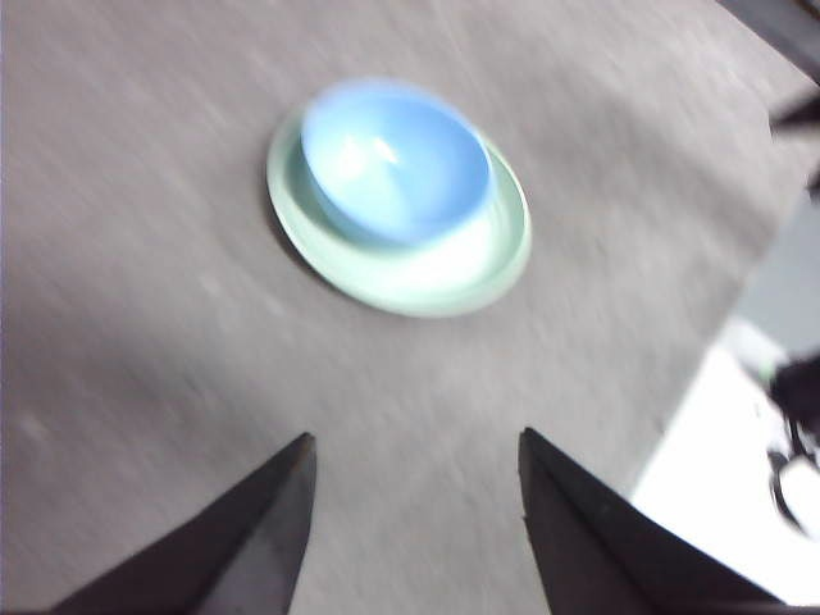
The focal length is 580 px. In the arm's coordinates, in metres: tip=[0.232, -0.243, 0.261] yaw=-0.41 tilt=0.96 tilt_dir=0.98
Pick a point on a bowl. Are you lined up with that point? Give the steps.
Bowl: at (396, 162)
Spot straight below the gripper: (311, 594)
Offset right in the image ≈ 0.035 m
Offset up in the image ≈ 0.318 m
Image right, in the arm's axes = (cos(yaw), sin(yaw)) = (cos(-0.41), sin(-0.41)) = (0.917, -0.399)
Image up, in the arm's axes = (-sin(yaw), cos(yaw)) = (0.399, 0.917)
Move = offset right * image right + offset up * image up = 0.035 * (0.917, -0.399) + 0.318 * (0.399, 0.917) = (0.159, 0.278) m
Goal = tip + move = (0.232, -0.243) + (0.159, 0.278) = (0.391, 0.035) m
Length of the move = sqrt(0.159^2 + 0.278^2) = 0.320 m
Lined up (within 0.02 m)? 0.320 >= 0.02, so no
